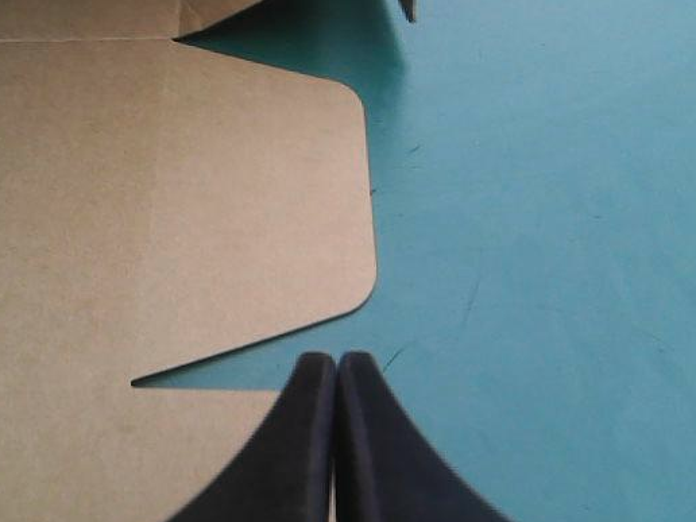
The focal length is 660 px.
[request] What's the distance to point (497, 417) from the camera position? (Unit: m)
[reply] 0.259
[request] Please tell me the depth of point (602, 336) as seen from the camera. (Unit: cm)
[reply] 27.7
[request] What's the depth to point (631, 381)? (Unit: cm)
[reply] 26.9
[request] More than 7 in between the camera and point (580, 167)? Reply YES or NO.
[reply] YES
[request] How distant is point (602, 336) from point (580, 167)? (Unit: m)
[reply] 0.084
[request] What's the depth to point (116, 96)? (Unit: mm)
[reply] 316
